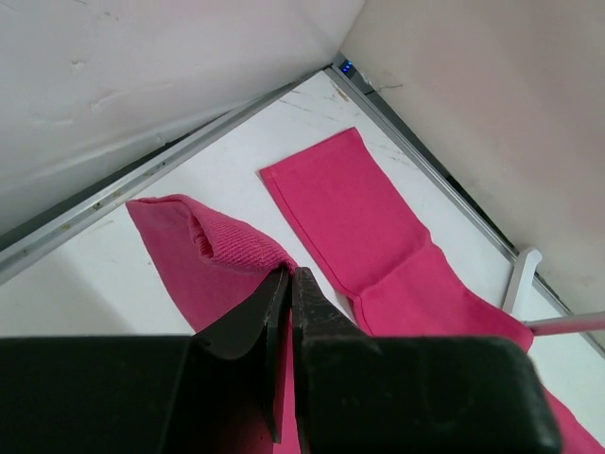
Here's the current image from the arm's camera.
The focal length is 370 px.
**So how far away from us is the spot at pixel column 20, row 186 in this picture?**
Around 362 millimeters.

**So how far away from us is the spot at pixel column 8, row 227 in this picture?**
Around 395 millimeters.

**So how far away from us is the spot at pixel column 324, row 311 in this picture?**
Around 95 millimeters.

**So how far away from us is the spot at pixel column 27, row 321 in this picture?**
Around 346 millimeters.

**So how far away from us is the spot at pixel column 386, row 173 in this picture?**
Around 626 millimeters.

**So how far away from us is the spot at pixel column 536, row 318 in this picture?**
Around 652 millimeters.

